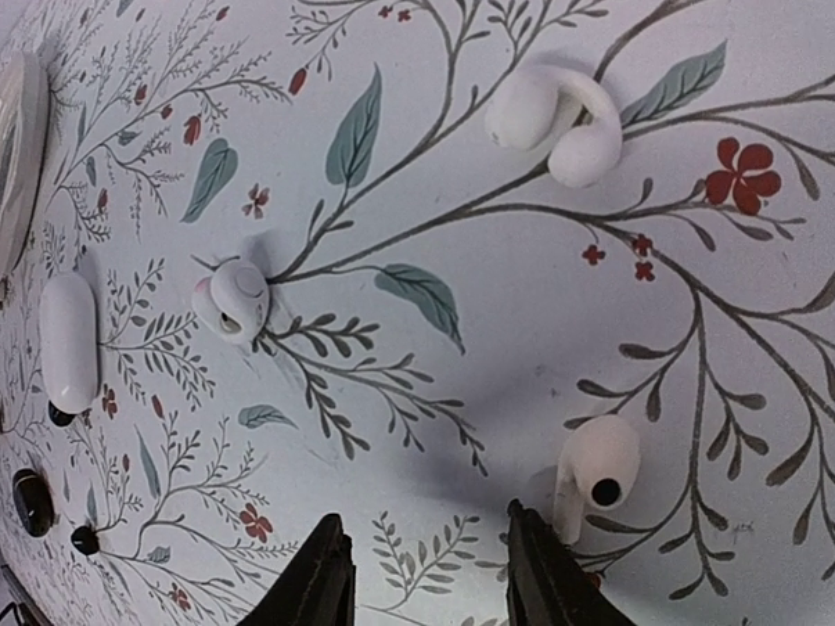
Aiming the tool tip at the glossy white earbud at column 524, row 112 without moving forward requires 0.7 inches right and 3.2 inches up.
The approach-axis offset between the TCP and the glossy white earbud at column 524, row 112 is 1.0 inches.
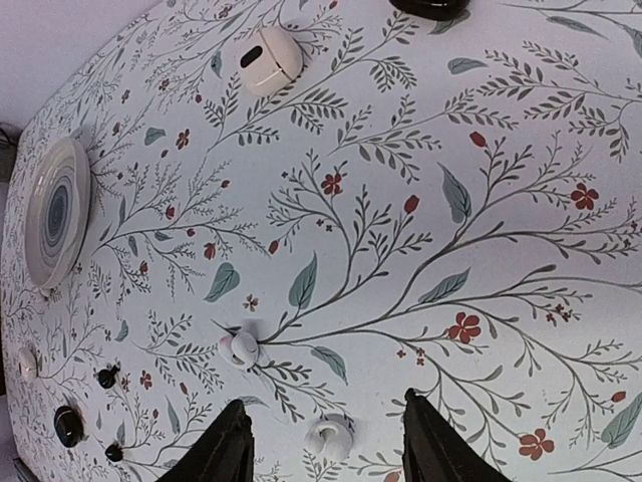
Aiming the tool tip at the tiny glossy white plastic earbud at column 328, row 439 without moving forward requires 0.1 inches right and 3.4 inches down.
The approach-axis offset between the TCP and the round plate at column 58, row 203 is 10.3 inches.
